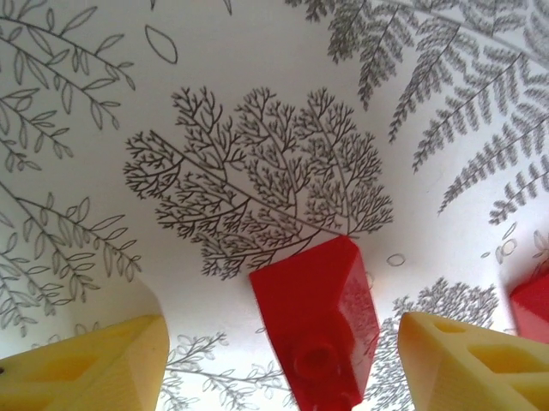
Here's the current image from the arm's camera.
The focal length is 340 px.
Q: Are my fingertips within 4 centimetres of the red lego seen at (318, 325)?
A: Yep
